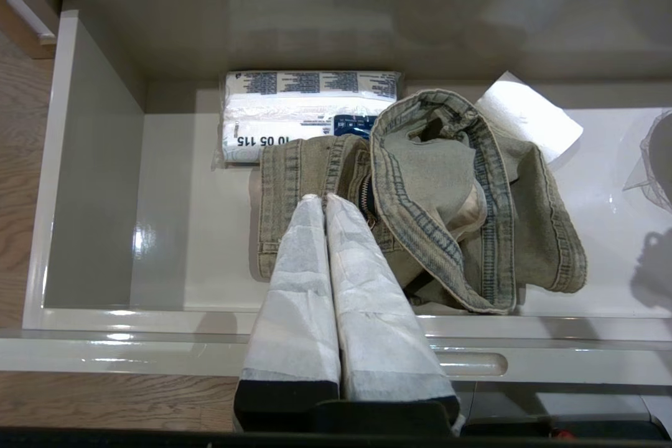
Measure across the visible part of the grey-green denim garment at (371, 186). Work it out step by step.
Actual size ≈ 28.5 cm
Endpoints: (261, 168), (569, 219)
Apparent size = √((569 − 261)² + (219 − 168)²) = 312 px
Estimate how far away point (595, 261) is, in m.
0.423
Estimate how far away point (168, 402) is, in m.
0.765
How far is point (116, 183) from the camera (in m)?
0.397
